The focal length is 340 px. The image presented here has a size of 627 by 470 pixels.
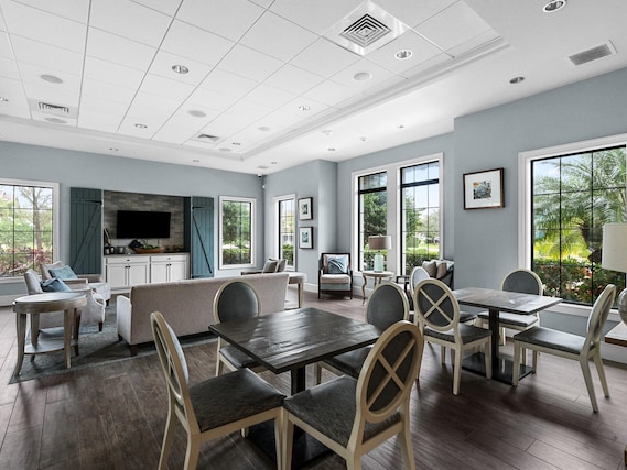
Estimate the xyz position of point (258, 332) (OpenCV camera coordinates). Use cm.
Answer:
(-35, 63, 217)

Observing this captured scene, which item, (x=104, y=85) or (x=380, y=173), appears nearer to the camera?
(x=104, y=85)

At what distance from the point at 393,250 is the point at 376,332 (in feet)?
15.0

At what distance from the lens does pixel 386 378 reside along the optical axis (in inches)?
57.5

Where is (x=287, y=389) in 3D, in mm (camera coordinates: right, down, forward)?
(-226, 1326, 2887)

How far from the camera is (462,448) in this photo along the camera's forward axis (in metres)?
2.05

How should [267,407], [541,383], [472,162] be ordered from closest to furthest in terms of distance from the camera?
[267,407] → [541,383] → [472,162]

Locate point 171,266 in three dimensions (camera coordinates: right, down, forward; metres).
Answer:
(-3.36, 0.76, 7.98)

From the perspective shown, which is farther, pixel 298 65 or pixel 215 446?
pixel 298 65

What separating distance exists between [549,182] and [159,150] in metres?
6.64

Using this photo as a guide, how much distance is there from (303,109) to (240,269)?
17.6 ft

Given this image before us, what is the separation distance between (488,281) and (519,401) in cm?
204

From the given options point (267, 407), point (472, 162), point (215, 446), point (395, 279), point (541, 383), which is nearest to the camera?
point (267, 407)

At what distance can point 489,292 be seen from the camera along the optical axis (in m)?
3.62

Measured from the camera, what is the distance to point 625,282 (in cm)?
349

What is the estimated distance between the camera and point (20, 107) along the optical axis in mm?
4751

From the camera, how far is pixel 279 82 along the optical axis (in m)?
3.93

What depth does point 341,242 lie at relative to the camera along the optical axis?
7671 mm

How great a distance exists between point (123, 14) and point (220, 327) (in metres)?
2.62

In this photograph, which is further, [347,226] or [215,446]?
[347,226]

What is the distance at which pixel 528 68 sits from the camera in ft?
11.0

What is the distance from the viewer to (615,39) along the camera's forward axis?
2.86 meters

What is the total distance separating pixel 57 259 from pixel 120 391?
5.17 m
